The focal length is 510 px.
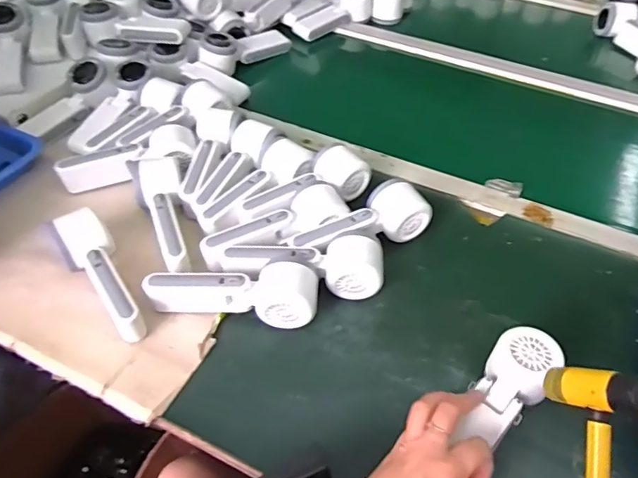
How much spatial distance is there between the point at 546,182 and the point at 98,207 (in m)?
0.765

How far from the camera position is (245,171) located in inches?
24.97

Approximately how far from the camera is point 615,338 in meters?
0.513

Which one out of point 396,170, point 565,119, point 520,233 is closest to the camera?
point 520,233

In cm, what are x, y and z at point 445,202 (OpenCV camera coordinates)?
(16.1, -4.5, 64.4)

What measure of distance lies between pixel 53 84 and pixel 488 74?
73.5cm

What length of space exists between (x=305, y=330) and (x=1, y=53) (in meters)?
0.643

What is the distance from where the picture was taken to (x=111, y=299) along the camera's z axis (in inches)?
19.24

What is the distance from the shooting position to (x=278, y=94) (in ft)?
3.401

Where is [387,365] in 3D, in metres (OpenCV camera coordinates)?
(0.067, 0.124, 0.487)

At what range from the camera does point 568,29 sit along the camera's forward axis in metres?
1.189

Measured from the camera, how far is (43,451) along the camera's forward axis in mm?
865

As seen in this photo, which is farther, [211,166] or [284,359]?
[211,166]

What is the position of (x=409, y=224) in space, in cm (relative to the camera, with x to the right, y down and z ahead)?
(10.3, -1.6, 57.8)

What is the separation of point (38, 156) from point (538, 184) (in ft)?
2.717

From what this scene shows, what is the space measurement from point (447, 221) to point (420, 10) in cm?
82.4

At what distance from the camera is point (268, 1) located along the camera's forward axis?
3.060ft

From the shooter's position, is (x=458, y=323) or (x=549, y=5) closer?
(x=458, y=323)

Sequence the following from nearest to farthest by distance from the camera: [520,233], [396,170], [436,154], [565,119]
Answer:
[520,233] < [396,170] < [565,119] < [436,154]

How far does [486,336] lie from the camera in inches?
19.98

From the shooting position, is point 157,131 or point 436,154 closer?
point 157,131

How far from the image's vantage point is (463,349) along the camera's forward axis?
19.67 inches

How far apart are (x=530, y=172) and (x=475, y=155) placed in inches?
4.22
